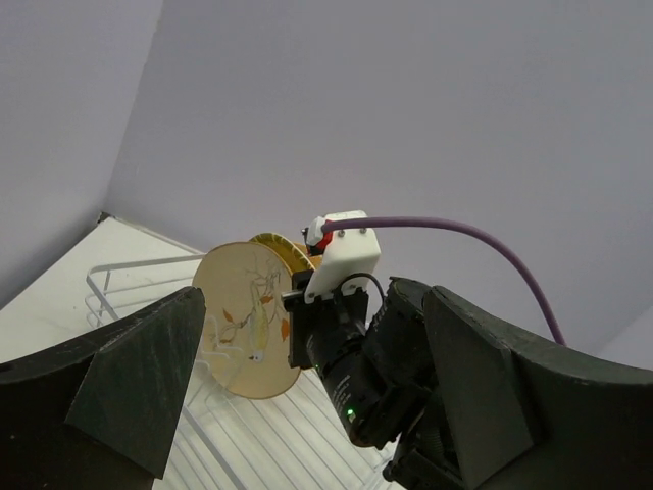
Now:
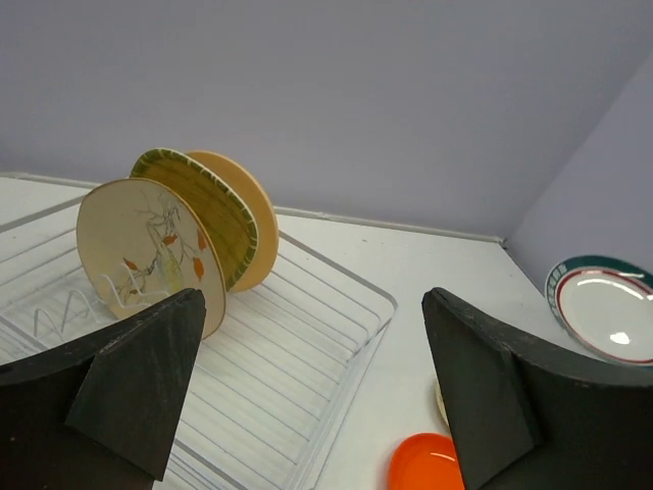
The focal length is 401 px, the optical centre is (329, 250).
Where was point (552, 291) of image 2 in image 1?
hidden
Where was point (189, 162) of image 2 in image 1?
[293, 249]
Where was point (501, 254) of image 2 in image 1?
hidden
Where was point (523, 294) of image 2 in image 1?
hidden
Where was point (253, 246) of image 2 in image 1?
hidden
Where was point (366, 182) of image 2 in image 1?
hidden
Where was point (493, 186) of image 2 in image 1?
hidden
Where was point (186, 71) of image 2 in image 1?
[297, 182]
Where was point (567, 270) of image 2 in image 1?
hidden
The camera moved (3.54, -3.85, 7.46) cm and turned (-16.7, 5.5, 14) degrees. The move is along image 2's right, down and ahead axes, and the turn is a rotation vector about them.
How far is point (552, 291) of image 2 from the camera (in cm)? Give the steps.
In image 1: hidden, so can't triangulate
Depth by eye ≈ 57.6 cm
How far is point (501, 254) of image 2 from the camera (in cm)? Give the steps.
In image 1: hidden, so can't triangulate
Depth by eye ≈ 100.1 cm
